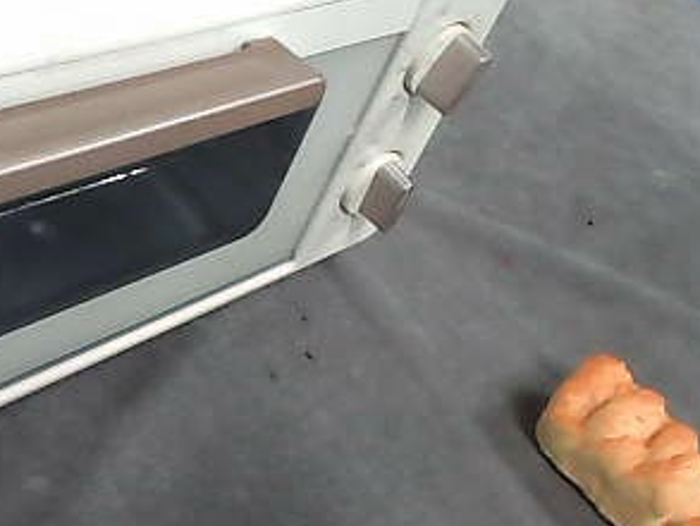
Question: Point (149,378) and point (63,96): which of them is farther from the lens? Return JSON.
Answer: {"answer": "point (149,378)"}

Question: Which is the closer of the two, point (230,472) or point (634,328)? Return JSON.
Answer: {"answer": "point (230,472)"}

Question: From the camera's point of view, which is nearer: point (149,421) or point (89,120)? Return JSON.
Answer: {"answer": "point (89,120)"}

Question: Give me the range from the camera to the bread @ (636,462). (in centimetres) Return JSON.
Answer: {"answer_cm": 50.5}

Question: Report the depth value at point (347,486). (in centimetres) Return JSON.
Answer: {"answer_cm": 48.3}

Question: How far does point (634,328) sit from the bread @ (636,462) in centimetres? Return JSON.
Answer: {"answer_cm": 14.4}

